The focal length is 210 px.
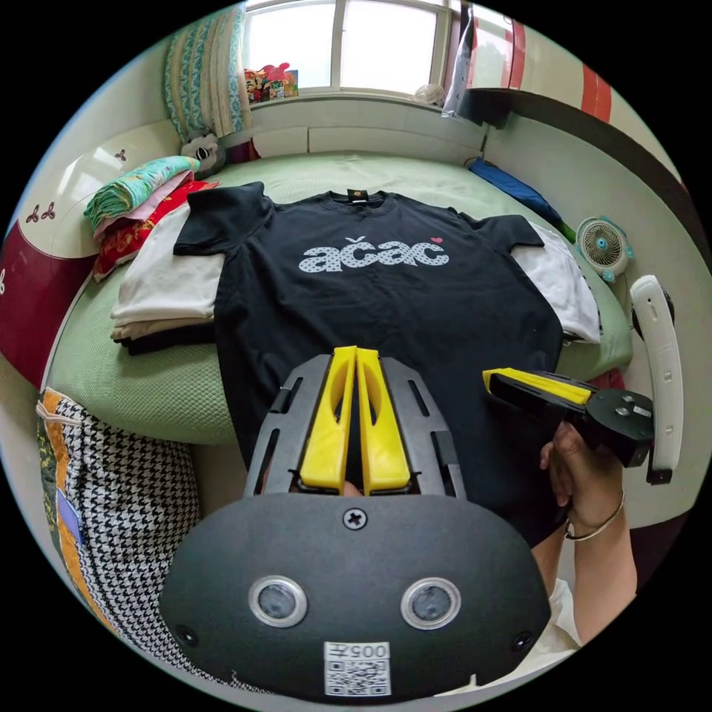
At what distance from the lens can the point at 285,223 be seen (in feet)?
1.332

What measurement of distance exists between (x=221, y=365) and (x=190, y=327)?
3.57 inches

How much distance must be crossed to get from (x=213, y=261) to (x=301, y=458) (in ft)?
1.177

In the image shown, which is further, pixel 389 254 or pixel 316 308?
pixel 389 254

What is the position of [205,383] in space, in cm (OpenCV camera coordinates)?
(-22.4, 3.2, 25.7)

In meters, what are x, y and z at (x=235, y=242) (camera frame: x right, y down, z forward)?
(-0.210, -0.201, 0.288)

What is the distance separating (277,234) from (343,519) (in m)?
0.490

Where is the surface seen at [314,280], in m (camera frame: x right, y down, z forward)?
(-0.074, -0.134, 0.330)

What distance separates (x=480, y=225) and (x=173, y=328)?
0.711 meters

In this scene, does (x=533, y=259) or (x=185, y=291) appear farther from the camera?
(x=533, y=259)

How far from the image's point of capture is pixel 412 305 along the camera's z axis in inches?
12.25

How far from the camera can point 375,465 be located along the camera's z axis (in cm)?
6.7

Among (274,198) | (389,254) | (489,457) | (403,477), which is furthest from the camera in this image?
(274,198)

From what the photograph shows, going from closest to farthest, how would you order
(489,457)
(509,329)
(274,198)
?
(489,457)
(509,329)
(274,198)

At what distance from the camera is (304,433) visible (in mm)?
74

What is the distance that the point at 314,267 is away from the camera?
346 millimetres

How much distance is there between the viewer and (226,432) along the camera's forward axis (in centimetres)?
26.3

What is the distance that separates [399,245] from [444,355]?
25.2 cm

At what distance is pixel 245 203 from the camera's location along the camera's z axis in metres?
0.300

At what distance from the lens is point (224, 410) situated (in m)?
0.256

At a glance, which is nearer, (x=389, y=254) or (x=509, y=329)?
(x=509, y=329)

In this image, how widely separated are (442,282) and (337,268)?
0.614 feet

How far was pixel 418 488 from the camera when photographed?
0.195ft
